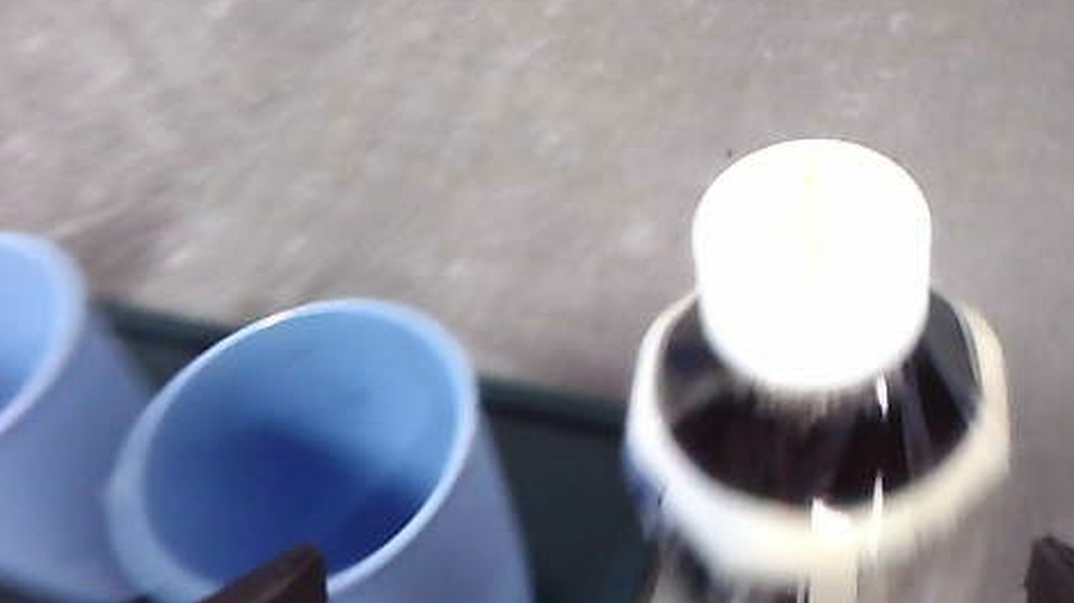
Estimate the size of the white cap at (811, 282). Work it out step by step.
Real size ≈ 3.4 cm
Edge pixels: (811, 140), (811, 391)
Size in the image = 391 - 140 = 251 px
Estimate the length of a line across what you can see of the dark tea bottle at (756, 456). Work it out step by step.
Real size ≈ 5.4 cm
Edge pixels: (629, 426), (978, 508)
Size in the image = √((978 - 629)² + (508 - 426)²) = 359 px
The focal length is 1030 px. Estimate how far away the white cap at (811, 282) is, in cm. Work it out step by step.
Distance from the camera = focal length × real size / size in the image = 1030 × 3.4 / 251 = 14.0 cm
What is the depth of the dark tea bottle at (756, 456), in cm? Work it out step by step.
Distance from the camera = focal length × real size / size in the image = 1030 × 5.4 / 359 = 15.5 cm
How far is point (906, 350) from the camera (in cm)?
13.8
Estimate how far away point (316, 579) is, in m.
0.121
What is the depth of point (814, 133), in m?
0.433
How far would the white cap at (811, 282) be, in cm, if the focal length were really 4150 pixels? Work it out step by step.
Distance from the camera = focal length × real size / size in the image = 4150 × 3.4 / 251 = 56.2 cm
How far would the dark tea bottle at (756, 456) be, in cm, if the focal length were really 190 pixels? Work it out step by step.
Distance from the camera = focal length × real size / size in the image = 190 × 5.4 / 359 = 2.9 cm
